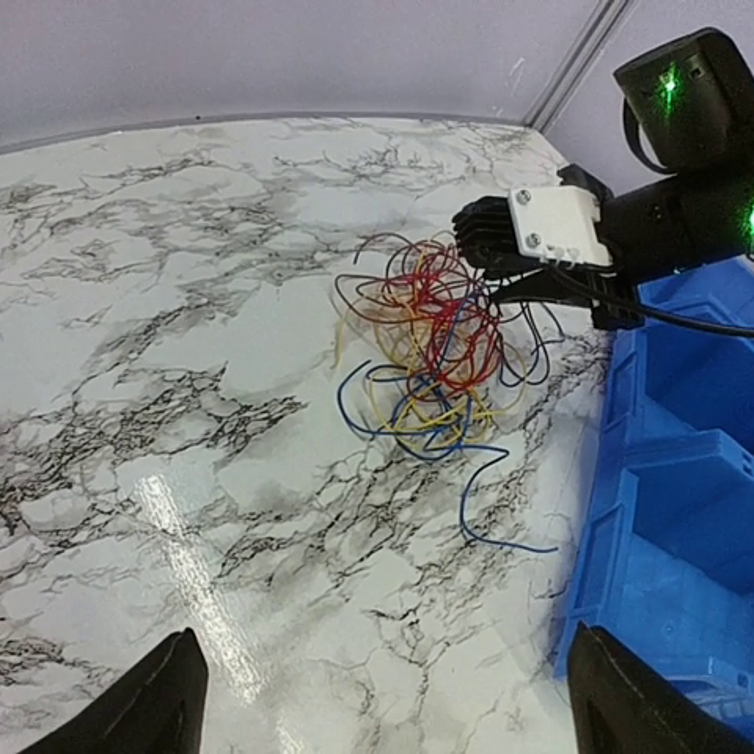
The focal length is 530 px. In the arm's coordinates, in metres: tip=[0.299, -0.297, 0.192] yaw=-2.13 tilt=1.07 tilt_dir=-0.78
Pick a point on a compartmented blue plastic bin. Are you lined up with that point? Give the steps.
Compartmented blue plastic bin: at (715, 564)
Going straight down, the gripper lands at: (257, 684)
Offset right in the image ~ 0.348 m
Offset up in the image ~ 0.072 m
Image right, in the arm's axes = (cos(yaw), sin(yaw)) = (cos(-2.13), sin(-2.13)) = (-0.531, -0.848)
Image up, in the arm's axes = (-sin(yaw), cos(yaw)) = (0.848, -0.531)
Move = offset right * image right + offset up * image up = 0.348 * (-0.531, -0.848) + 0.072 * (0.848, -0.531) = (-0.124, -0.333) m
New position = tip + move = (0.299, -0.297) + (-0.124, -0.333) = (0.175, -0.630) m
Length of the move = sqrt((-0.124)**2 + (-0.333)**2) = 0.355 m
Lined up (within 0.02 m)? 0.355 >= 0.02, so no
